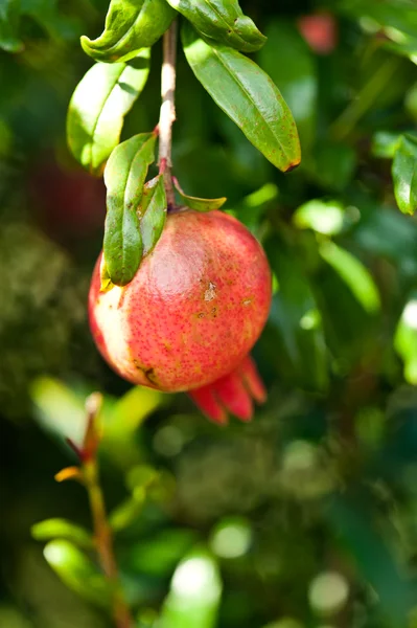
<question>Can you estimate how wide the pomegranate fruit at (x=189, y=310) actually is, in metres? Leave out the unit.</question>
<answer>0.076</answer>
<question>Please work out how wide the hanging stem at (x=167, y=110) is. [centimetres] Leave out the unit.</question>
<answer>0.5</answer>
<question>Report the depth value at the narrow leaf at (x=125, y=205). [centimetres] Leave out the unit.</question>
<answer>48.1</answer>
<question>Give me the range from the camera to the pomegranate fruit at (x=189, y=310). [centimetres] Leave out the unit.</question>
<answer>50.3</answer>
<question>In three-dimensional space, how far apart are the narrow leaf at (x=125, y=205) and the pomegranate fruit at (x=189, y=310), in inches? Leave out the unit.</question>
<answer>2.0</answer>
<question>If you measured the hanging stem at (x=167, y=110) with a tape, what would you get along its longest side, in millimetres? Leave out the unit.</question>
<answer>77</answer>
